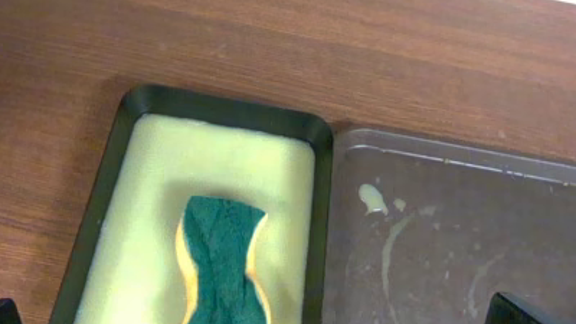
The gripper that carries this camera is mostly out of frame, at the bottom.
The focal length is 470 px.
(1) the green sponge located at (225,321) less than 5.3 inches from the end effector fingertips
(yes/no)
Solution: No.
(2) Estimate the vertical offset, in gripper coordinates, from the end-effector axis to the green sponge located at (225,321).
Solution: Down: 7.2 inches.
